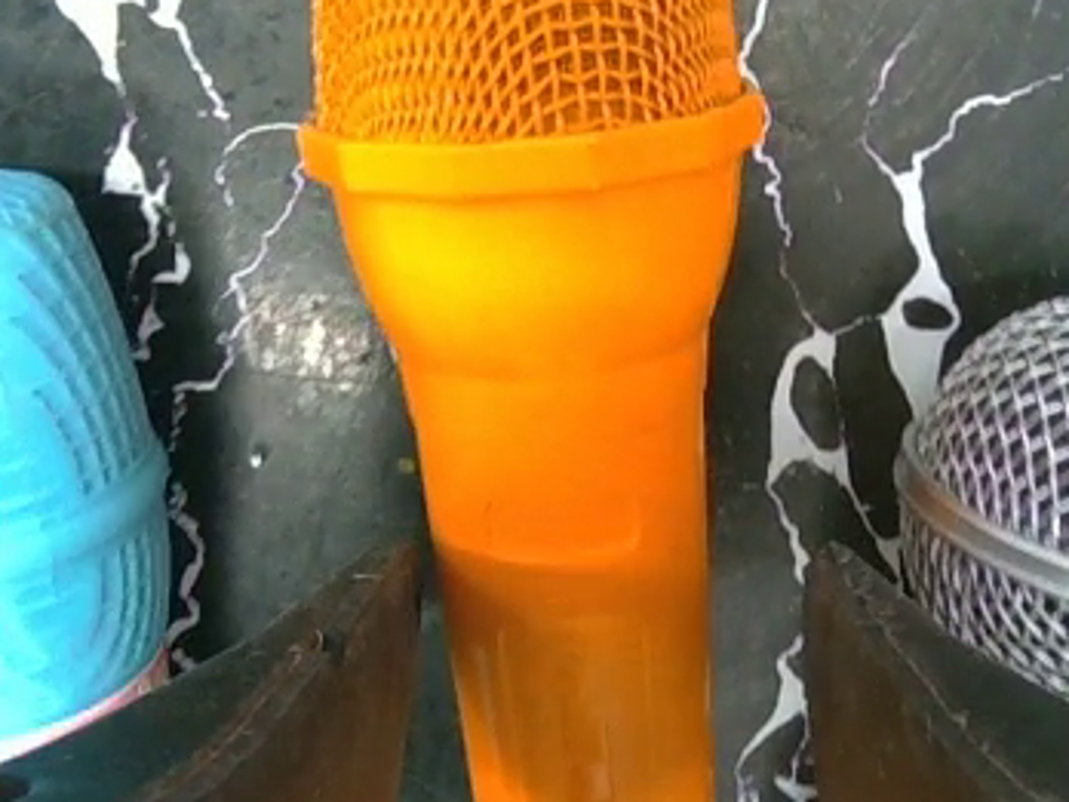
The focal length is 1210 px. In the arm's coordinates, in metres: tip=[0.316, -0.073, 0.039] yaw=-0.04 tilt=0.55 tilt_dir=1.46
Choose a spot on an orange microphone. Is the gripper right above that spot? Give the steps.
Orange microphone: pixel (554, 284)
Spot straight below the gripper: (606, 574)
Gap right in the image ≈ -0.007 m
Gap up in the image ≈ 0.041 m
Image right, in the arm's axes = (cos(yaw), sin(yaw)) = (cos(-0.04), sin(-0.04)) = (0.999, -0.040)
Image up, in the arm's axes = (-sin(yaw), cos(yaw)) = (0.040, 0.999)
Move = gap right × image right + gap up × image up = -0.007 × (0.999, -0.040) + 0.041 × (0.040, 0.999) = (-0.005, 0.041) m
Goal = tip + move = (0.316, -0.073) + (-0.005, 0.041) = (0.311, -0.032) m
Distance to move = √((-0.005)² + 0.041²) = 0.041 m
Lined up (within 0.02 m)? 0.041 ≥ 0.02, so no
